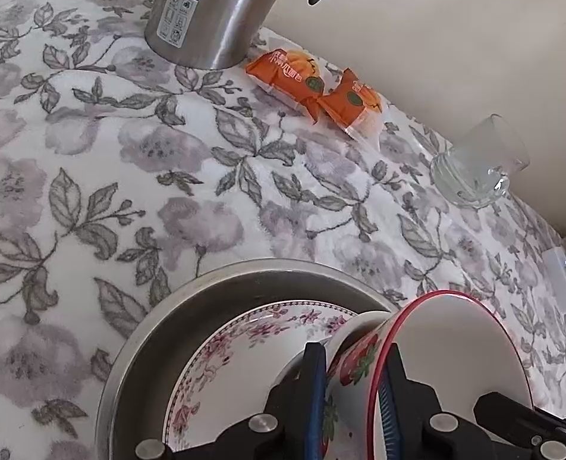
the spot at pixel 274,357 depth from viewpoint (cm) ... 21.8
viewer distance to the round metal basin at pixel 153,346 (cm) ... 17.0
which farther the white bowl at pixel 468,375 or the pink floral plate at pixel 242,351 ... pink floral plate
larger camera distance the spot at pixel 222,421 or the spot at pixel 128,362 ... spot at pixel 222,421
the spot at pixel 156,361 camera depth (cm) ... 16.8
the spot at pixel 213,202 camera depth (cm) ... 29.4
